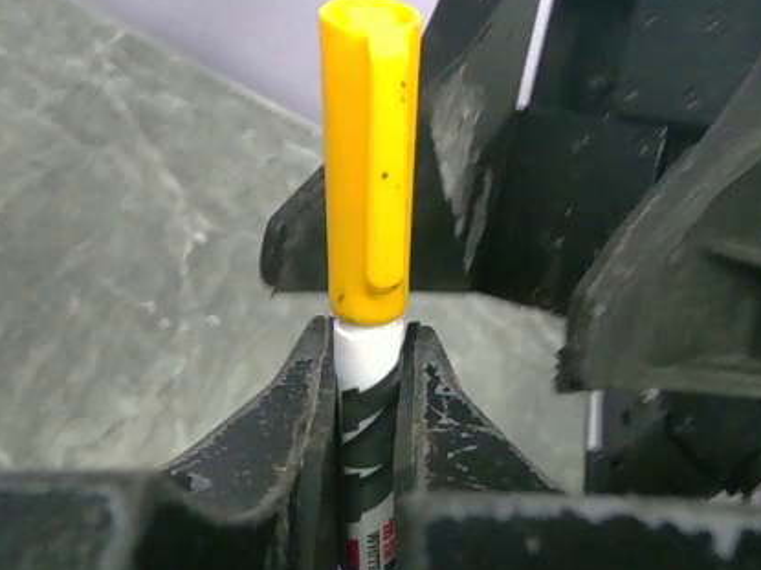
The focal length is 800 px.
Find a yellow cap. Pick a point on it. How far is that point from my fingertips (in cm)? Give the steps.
Where the fingertips would meet: at (383, 340), depth ≈ 14.9 cm
Yellow cap: at (371, 26), depth ≈ 9.0 cm
Ahead = object depth − fingertip depth = 9.0 − 14.9 = -5.9 cm
Right of the fingertips ≈ 0.1 cm
Down from the fingertips ≈ -4.2 cm
Straight-line distance = √(ahead² + right² + down²) = √((-5.9)² + 0.1² + (-4.2)²) = 7.2 cm
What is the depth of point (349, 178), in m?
0.098
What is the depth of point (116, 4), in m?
0.761
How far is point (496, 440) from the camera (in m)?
0.090
